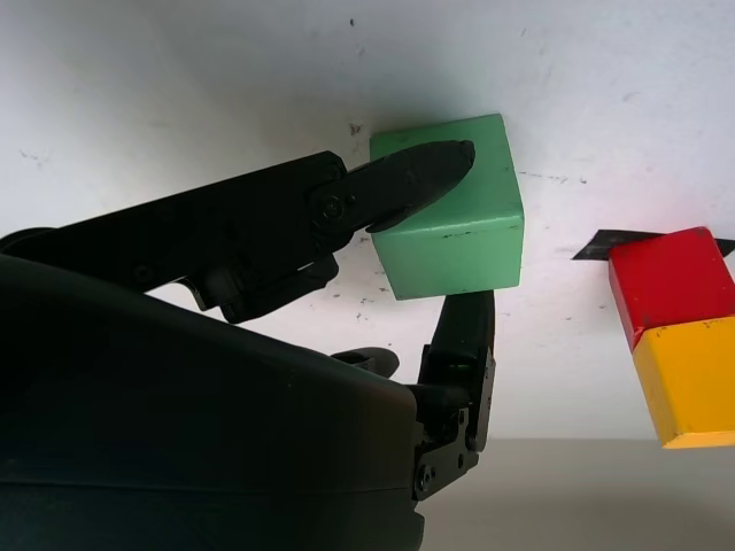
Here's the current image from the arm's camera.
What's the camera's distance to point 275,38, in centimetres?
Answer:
13.4
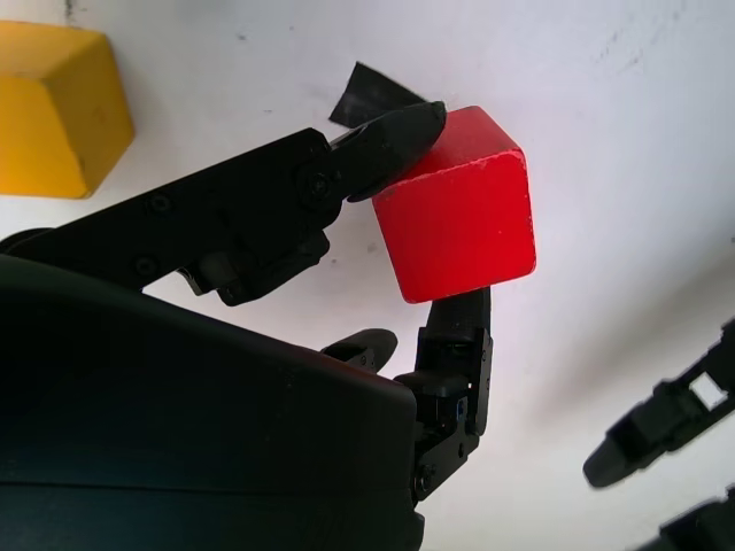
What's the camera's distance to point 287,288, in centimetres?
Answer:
28.6
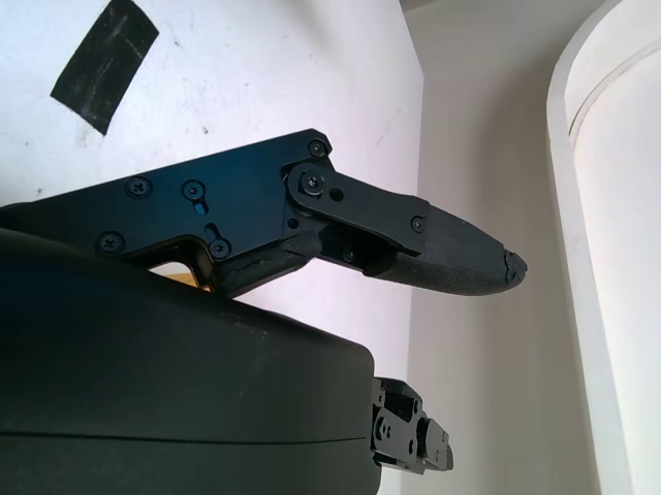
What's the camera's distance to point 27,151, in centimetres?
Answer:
17.8
